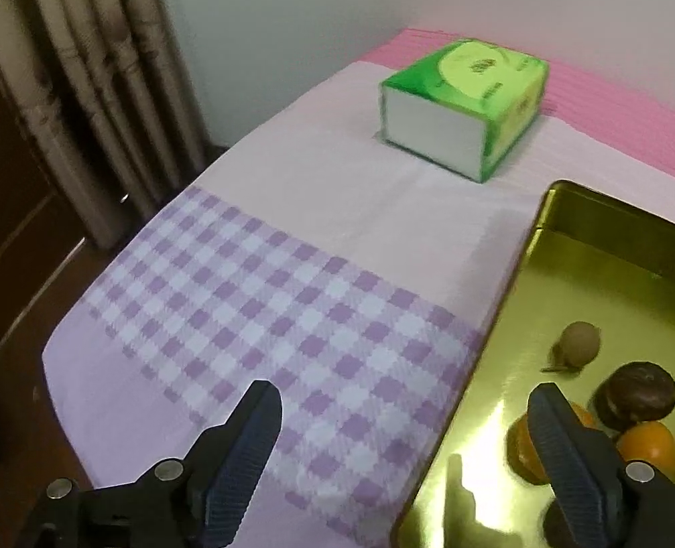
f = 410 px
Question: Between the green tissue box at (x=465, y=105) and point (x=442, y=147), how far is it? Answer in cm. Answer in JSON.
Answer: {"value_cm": 4.4}

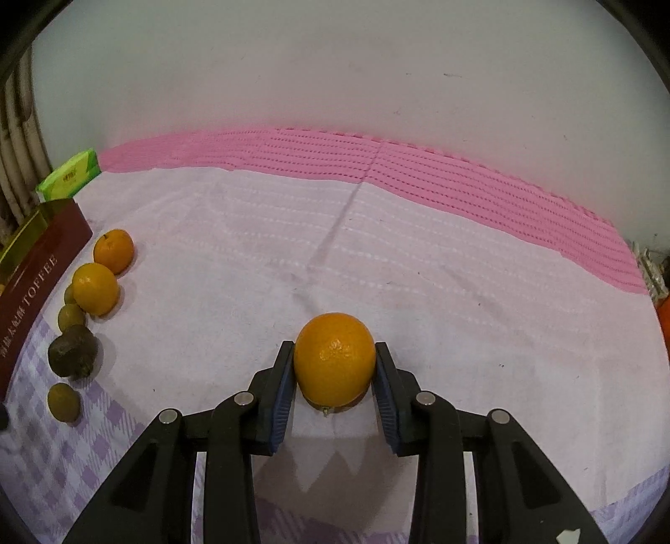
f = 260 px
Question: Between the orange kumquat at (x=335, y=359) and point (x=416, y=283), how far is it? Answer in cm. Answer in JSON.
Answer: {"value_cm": 8.7}

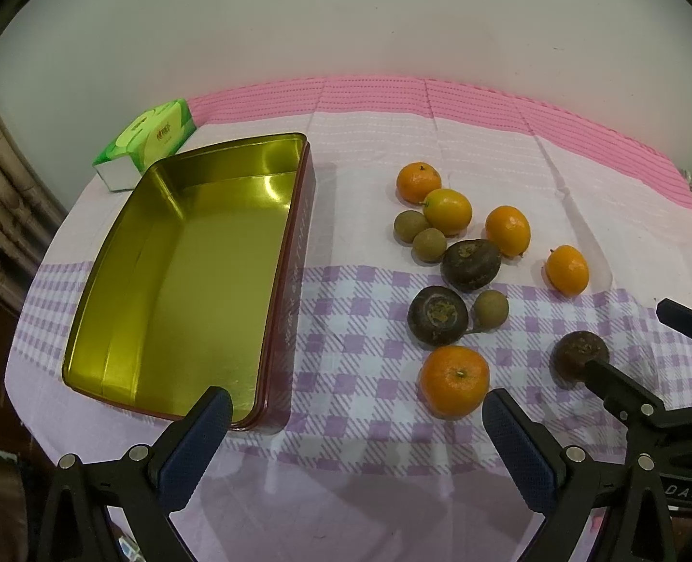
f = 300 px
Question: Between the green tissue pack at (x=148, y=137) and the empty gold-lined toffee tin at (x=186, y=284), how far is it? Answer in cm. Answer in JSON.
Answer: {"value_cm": 22.5}

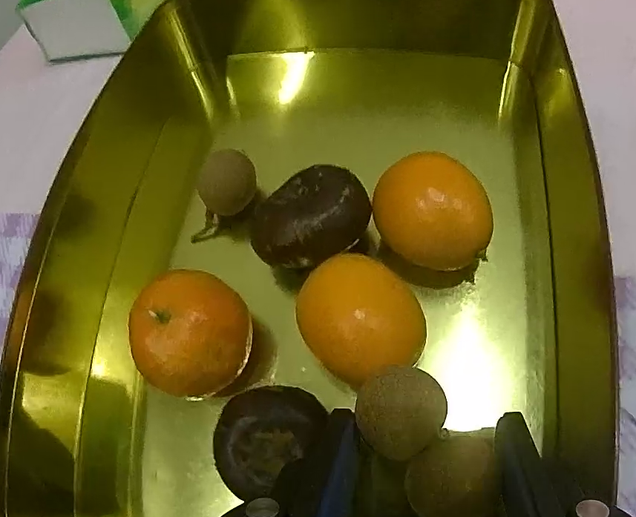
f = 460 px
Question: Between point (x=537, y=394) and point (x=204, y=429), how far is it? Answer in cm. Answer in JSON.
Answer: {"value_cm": 11.3}

